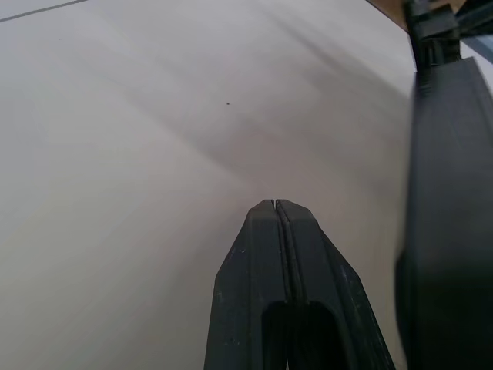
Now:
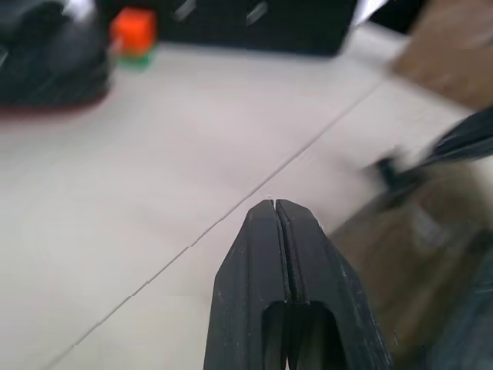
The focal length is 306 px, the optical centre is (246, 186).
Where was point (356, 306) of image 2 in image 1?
on the gripper
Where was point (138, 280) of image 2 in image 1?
out of view
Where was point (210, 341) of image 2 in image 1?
on the gripper
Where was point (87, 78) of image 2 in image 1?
out of view
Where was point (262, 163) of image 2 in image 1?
out of view
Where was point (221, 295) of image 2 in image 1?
on the gripper
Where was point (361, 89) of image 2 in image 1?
out of view
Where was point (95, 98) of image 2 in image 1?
out of view
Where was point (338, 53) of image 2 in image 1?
out of view
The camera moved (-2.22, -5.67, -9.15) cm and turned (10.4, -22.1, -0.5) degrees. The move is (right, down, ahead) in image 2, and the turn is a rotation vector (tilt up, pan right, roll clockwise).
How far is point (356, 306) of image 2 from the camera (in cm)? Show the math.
Same point in image 1: it moves with the camera, so can't triangulate
Depth by eye ≈ 5.9 cm
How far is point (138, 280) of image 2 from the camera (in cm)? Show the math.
Same point in image 1: out of view, so can't triangulate
Depth by eye ≈ 18.0 cm
